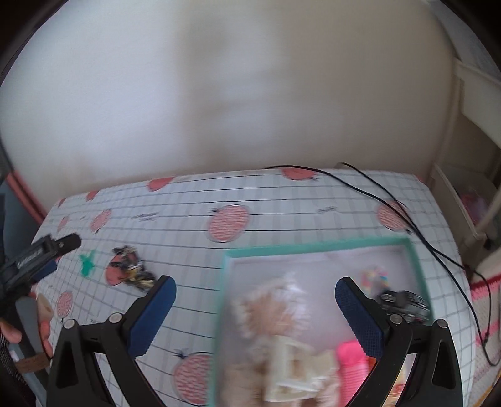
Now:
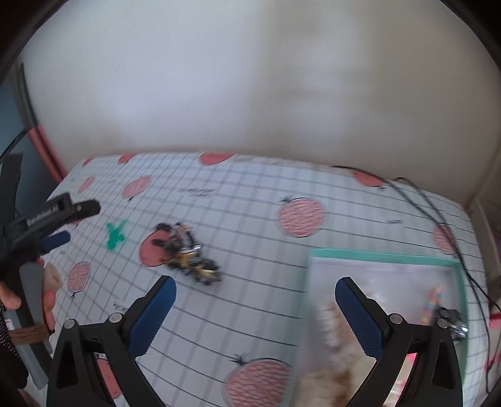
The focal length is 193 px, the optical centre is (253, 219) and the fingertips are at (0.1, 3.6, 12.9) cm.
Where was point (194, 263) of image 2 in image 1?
[137, 276]
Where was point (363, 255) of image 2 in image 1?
[283, 249]
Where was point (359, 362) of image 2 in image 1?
[273, 352]
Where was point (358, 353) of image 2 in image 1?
[271, 344]
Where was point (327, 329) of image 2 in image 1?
[240, 322]
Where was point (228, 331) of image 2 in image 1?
[170, 330]
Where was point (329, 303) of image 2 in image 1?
[243, 299]
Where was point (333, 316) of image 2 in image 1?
[245, 310]
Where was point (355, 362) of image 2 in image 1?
[270, 353]
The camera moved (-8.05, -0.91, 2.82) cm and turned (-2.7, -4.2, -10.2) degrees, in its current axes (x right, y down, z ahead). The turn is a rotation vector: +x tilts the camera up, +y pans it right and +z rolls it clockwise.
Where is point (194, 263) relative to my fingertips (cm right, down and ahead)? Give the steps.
In image 1: (137, 276)
Lens distortion: too large to triangulate
Depth by eye ≈ 19.1 cm
Right of the camera ≈ -6.2 cm
Down from the camera ≈ 4.5 cm
Offset = (right, down, depth) − fingertips = (-6.2, 4.5, 19.1) − (0.1, 3.6, 12.9) = (-6.3, 0.9, 6.2) cm
Would the fingertips close on that exact spot? no
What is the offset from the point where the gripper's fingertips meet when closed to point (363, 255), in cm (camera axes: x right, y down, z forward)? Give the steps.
In image 1: (283, 249)
Lens distortion: too large to triangulate
Depth by eye ≈ 18.0 cm
Right of the camera ≈ 11.8 cm
Down from the camera ≈ 3.8 cm
Offset = (right, down, depth) − fingertips = (11.8, 3.8, 18.0) − (0.1, 3.6, 12.9) = (11.7, 0.2, 5.1) cm
Would the fingertips close on that exact spot? no
